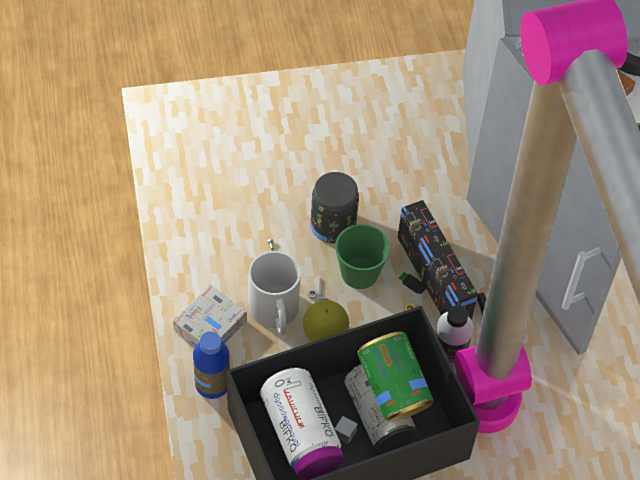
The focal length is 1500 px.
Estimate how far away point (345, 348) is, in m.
2.181
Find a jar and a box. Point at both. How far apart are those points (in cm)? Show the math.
Jar: pixel (333, 205), depth ~ 228.4 cm
Box: pixel (210, 317), depth ~ 225.4 cm
Gap across the image ~ 25.0 cm
Depth gap = 228.4 - 225.4 = 3.0 cm
Distance = sqrt(gap across the image**2 + depth gap**2) = sqrt(25.0**2 + 3.0**2) = 25.2 cm
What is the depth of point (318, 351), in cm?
215.6
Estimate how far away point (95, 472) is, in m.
3.013
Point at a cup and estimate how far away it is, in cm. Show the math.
Location: (361, 255)
Edge pixels: (346, 282), (372, 226)
Size in pixels = sqrt((372 - 346)**2 + (282 - 226)**2) = 62 px
True size ~ 9.5 cm
Depth = focal length * true size / size in pixels = 1500 * 9.5 / 62 = 229.8 cm
